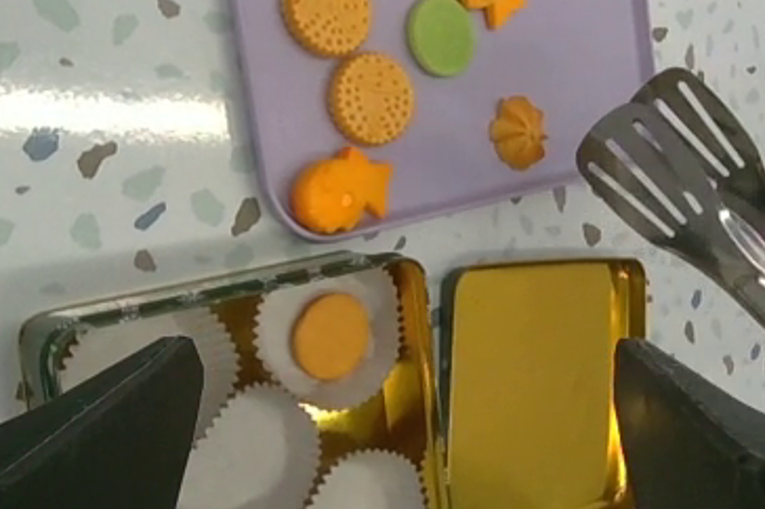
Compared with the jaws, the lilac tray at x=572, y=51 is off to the right.
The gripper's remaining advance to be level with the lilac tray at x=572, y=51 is 35.1 centimetres.
